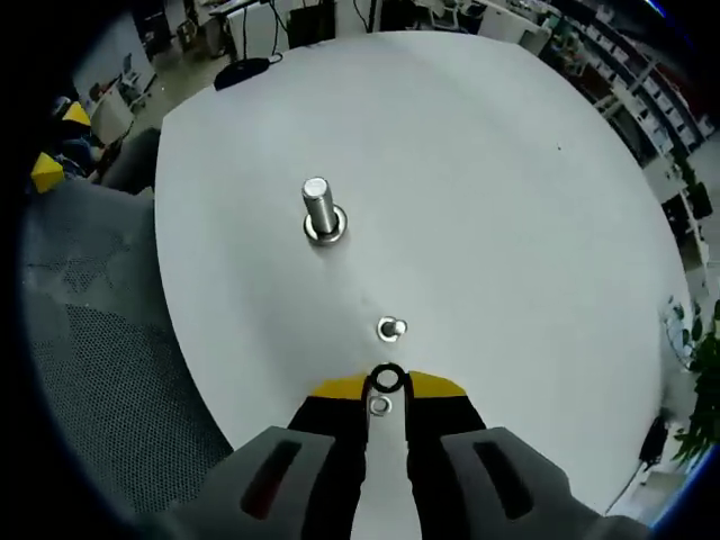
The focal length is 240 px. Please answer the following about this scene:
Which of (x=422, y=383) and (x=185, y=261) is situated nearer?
(x=422, y=383)

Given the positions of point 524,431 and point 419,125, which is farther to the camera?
point 419,125

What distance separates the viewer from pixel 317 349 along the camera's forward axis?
0.179m

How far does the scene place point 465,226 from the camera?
0.219 metres

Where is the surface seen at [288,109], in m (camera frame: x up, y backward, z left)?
(0.215, -0.251, 0.121)

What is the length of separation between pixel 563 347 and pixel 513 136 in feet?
0.966

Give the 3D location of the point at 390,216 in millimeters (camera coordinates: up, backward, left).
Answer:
(49, -215, -12)

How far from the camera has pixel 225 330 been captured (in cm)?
17.5

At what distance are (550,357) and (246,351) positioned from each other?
0.296 m

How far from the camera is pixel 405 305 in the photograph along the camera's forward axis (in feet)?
0.638

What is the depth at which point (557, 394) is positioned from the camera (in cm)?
17.9

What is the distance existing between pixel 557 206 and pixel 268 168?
36.0cm

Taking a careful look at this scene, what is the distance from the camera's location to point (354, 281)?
19.6 centimetres

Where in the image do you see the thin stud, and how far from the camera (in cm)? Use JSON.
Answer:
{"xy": [390, 329], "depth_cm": 18.7}

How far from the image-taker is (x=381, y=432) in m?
0.164

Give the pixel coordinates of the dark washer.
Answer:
(387, 376)

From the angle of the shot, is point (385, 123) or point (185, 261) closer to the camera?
point (185, 261)

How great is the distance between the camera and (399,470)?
15.3 cm

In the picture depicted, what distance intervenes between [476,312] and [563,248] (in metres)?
0.156
